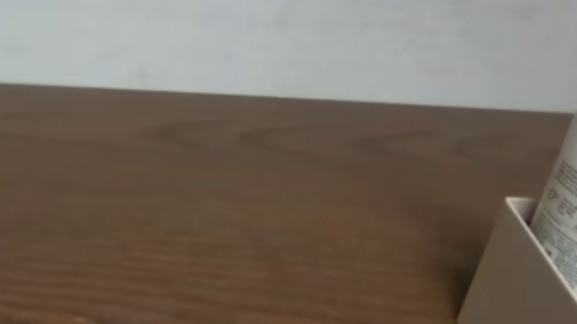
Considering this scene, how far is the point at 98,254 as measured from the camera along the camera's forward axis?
1.186ft

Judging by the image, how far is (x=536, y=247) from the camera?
0.903 ft

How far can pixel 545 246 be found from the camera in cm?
28.5

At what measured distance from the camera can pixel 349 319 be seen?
13.48 inches

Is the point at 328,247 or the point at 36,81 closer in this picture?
the point at 328,247

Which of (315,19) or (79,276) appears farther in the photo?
(315,19)

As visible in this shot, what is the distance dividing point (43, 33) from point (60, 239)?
0.286 m

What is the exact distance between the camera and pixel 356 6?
590 millimetres

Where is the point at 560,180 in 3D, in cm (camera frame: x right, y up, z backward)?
(12.9, -0.9, -28.0)

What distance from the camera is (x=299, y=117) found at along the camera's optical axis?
0.590 m

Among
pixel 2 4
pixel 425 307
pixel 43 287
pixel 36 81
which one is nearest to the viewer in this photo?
pixel 43 287

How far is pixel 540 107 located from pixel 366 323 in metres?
0.443

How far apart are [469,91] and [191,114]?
12.46 inches

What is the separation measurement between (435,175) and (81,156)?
31.2 centimetres

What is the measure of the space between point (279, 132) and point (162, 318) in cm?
26.8

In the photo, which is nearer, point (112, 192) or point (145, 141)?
point (112, 192)

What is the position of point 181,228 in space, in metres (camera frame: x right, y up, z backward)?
(-0.079, -0.049, -0.399)

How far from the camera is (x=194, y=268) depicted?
36.3cm

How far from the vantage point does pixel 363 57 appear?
0.619 meters

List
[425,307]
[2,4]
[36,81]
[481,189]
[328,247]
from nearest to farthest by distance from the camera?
1. [425,307]
2. [328,247]
3. [481,189]
4. [2,4]
5. [36,81]

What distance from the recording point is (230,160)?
49.3cm

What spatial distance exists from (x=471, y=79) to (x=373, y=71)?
0.112 metres

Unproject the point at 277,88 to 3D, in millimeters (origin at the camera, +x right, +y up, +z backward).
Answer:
(-15, 81, -625)
